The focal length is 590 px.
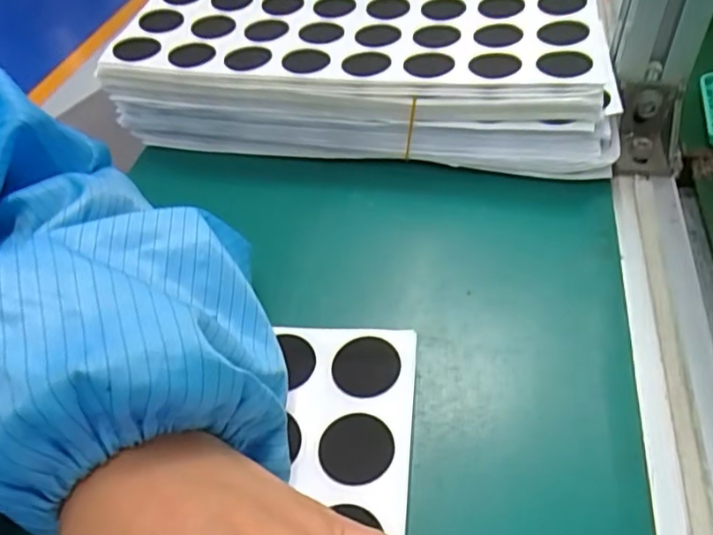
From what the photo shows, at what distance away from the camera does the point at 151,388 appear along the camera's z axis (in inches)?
6.62

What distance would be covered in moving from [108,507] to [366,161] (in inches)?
10.26

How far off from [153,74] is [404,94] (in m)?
0.16

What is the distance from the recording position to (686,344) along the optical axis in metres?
0.28

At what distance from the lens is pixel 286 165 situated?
386 millimetres

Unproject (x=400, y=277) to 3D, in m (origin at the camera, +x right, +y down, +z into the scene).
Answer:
(0.028, 0.007, 0.381)

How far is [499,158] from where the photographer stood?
0.35 metres

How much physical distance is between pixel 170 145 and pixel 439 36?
0.19 metres

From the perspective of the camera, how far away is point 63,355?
168 millimetres

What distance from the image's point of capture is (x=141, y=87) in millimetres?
373

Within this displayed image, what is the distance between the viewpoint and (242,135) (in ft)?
1.25

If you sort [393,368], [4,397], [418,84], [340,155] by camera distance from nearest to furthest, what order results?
[4,397], [393,368], [418,84], [340,155]

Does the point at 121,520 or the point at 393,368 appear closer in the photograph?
the point at 121,520

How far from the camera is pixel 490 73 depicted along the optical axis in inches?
13.23

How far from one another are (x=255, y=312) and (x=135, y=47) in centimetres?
23.5

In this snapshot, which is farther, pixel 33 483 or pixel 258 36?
pixel 258 36

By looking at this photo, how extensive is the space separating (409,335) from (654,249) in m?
0.15

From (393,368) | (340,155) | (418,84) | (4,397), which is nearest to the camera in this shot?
(4,397)

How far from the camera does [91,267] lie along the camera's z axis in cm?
19.8

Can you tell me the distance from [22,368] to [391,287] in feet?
0.82

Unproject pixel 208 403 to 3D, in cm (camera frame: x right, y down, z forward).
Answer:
(-4.6, 4.2, 18.3)

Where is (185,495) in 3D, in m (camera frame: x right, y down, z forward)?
(-0.048, 0.064, 0.166)

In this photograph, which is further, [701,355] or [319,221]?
[319,221]
